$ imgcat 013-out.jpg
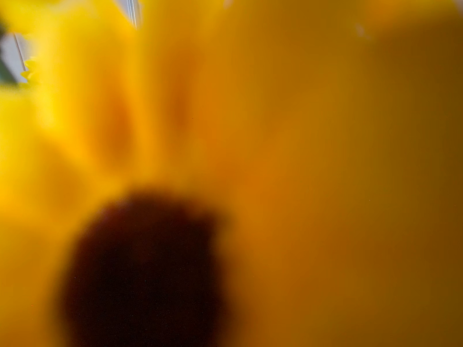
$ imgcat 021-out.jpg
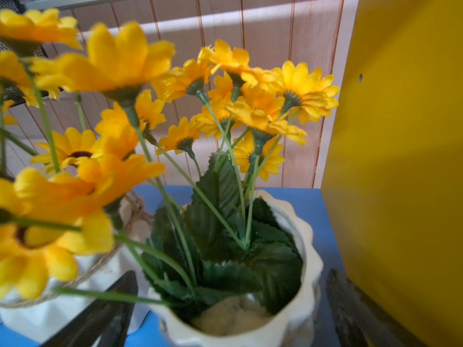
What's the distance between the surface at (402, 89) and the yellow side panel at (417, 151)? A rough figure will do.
3 cm
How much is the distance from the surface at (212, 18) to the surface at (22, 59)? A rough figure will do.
30 cm
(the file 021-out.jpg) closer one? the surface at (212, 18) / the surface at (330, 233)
the surface at (330, 233)
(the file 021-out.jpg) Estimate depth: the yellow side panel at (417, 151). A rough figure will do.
9 cm
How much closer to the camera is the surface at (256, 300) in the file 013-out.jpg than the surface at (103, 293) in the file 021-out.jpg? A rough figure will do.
4 cm
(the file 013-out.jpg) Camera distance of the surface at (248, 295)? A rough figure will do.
4 cm
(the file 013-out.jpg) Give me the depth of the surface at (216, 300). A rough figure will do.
4 cm
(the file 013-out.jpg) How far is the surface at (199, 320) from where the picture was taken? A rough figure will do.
6 cm
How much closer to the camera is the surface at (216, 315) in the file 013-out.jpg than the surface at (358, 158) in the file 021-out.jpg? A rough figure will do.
9 cm
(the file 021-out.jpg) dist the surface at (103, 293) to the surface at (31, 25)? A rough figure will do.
10 cm
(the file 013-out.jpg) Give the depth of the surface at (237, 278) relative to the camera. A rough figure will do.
4 cm
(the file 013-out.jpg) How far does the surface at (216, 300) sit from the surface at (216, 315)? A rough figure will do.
2 cm
